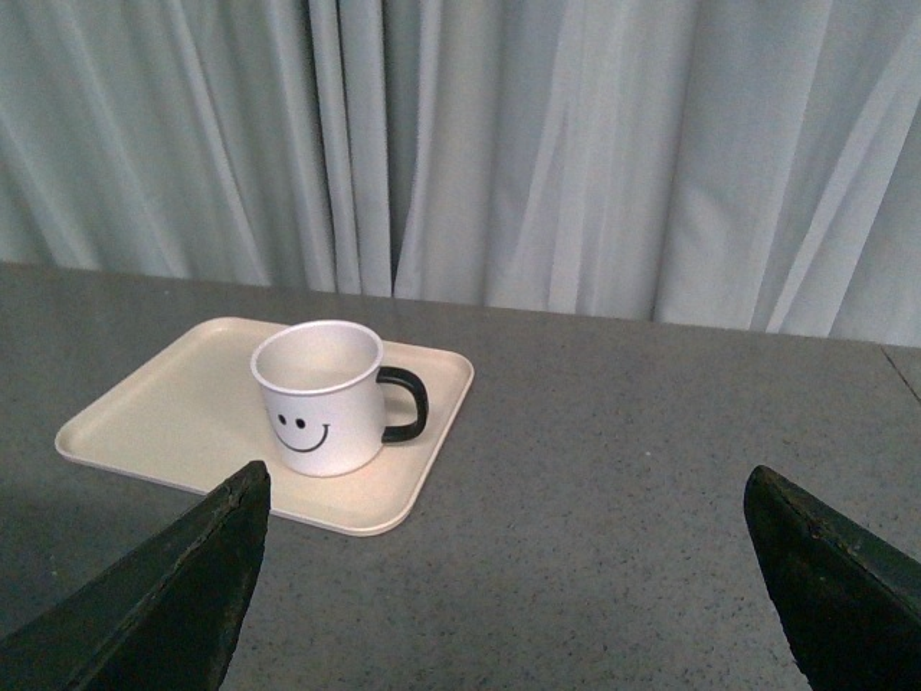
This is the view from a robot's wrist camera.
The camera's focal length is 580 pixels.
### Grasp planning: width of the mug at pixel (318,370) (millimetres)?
That'd be about 100 millimetres.

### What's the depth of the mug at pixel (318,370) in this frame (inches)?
Its depth is about 17.9 inches.

